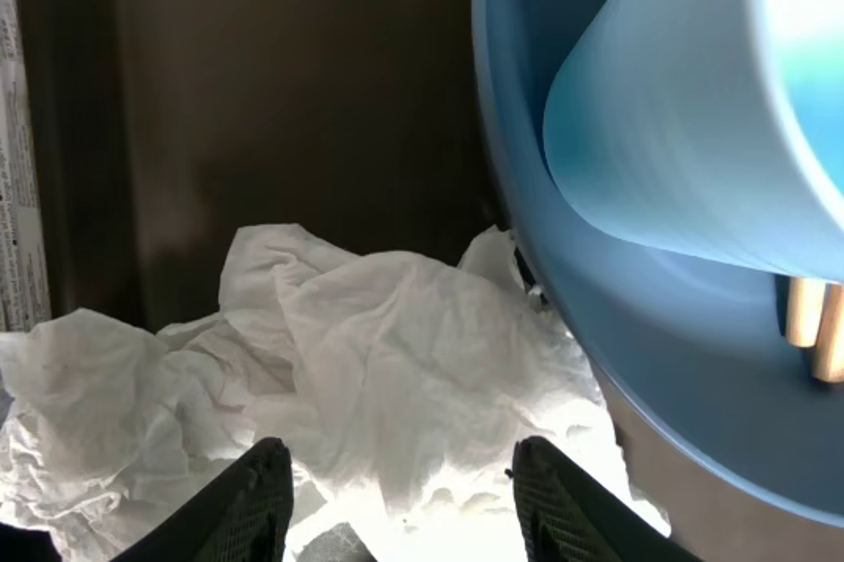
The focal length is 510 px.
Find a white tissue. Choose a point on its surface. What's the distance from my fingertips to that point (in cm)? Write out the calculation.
Where the fingertips would meet: pixel (393, 464), depth: about 9.5 cm
White tissue: pixel (382, 358), depth: about 10.2 cm
Forward = object depth - fingertip depth = 10.2 - 9.5 = 0.7 cm
Right of the fingertips: about -0.2 cm
Down from the fingertips: about -1.9 cm
Distance = sqrt(forward^2 + right^2 + down^2) = sqrt(0.7^2 + (-0.2)^2 + (-1.9)^2) = 2.0 cm
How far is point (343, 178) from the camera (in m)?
0.133
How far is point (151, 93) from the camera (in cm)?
12.6
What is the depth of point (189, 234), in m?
0.129
